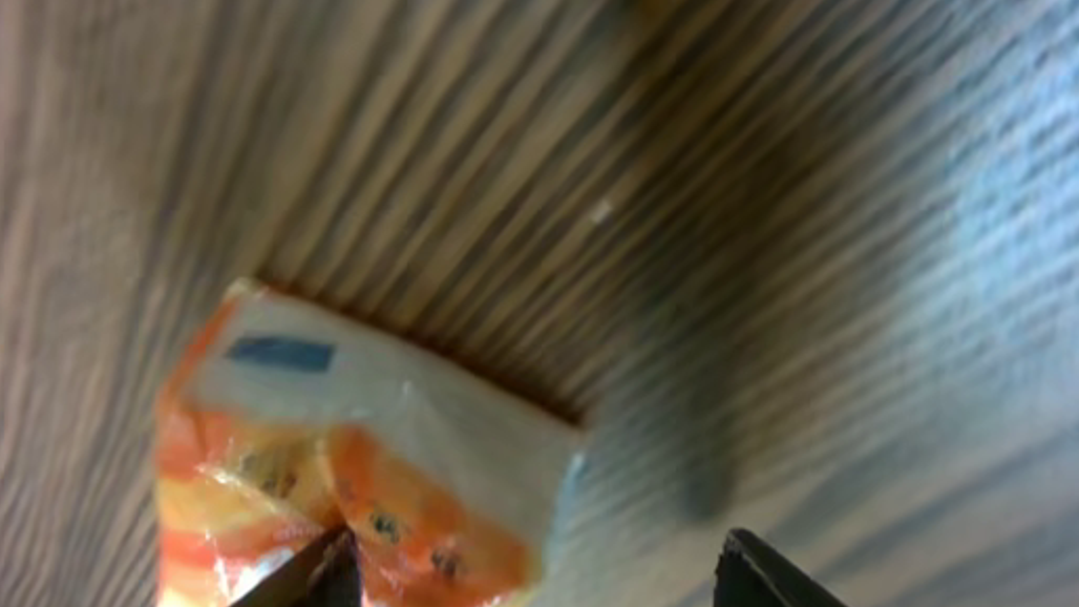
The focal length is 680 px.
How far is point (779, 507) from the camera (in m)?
0.098
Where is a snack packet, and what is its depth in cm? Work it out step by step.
Position in the image: (328, 431)
Opposite edges: (156, 451), (542, 572)
Apparent size = sqrt((542 - 156)^2 + (572 - 451)^2) = 405 px
True size: about 5.0 cm
Depth = focal length * true size / apparent size = 680 * 5.0 / 405 = 8.4 cm
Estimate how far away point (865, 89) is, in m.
0.061
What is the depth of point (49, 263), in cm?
10.3
